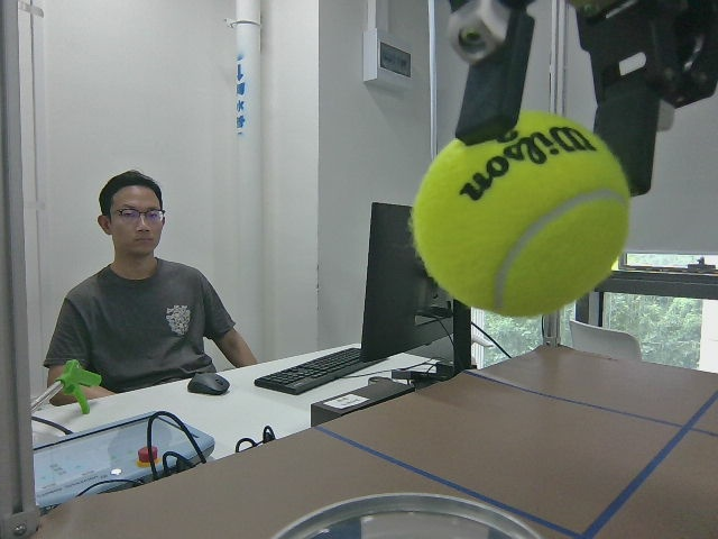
Rotating the picture 90 degrees counterclockwise, which would sit farther left, the monitor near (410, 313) or the ball? Answer in JSON.
=> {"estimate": "the ball"}
In a top-to-bottom list of what's in the photo, would the ball be placed ahead of the monitor? Answer in JSON.
=> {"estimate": "yes"}
Suppose a sound pulse were emitted from the camera. Which would it hit sooner, the monitor or the ball? Answer in JSON.
=> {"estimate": "the ball"}
If the monitor and the ball swapped places, would the monitor end up closer to the camera than it is now? Answer in JSON.
=> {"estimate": "yes"}
